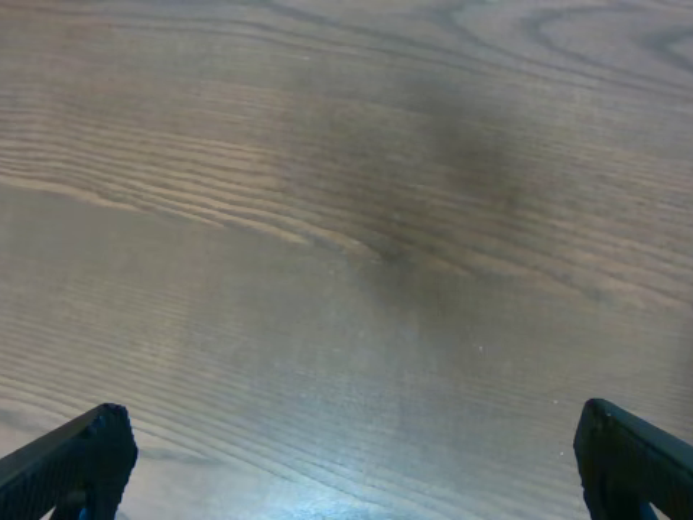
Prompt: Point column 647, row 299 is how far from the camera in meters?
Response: 0.362 m.

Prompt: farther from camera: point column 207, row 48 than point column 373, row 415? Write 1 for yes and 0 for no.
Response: 1

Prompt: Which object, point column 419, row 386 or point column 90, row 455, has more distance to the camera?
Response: Point column 419, row 386.

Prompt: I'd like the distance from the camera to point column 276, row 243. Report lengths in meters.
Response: 0.398 m.

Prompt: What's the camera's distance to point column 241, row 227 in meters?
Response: 0.405 m.

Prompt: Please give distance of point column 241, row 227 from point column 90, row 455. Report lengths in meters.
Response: 0.334 m.

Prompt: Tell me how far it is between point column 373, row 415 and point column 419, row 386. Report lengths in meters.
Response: 0.041 m.

